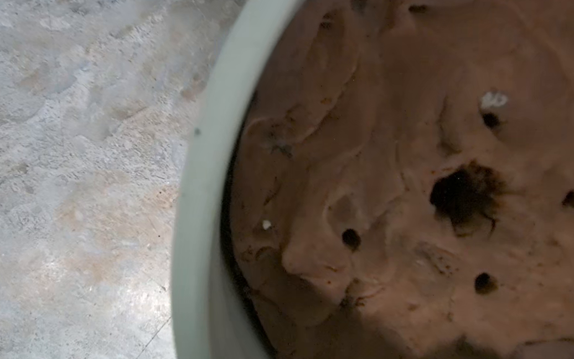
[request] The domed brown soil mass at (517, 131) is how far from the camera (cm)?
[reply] 11.2 centimetres
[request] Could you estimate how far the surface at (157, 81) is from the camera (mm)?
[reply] 220 millimetres
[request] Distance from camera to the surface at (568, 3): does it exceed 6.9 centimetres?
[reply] yes
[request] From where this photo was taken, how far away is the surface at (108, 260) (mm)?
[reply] 234 millimetres
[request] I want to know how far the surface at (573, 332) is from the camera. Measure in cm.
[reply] 13.1 centimetres
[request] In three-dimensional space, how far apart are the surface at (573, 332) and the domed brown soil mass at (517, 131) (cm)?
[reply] 6.6 centimetres
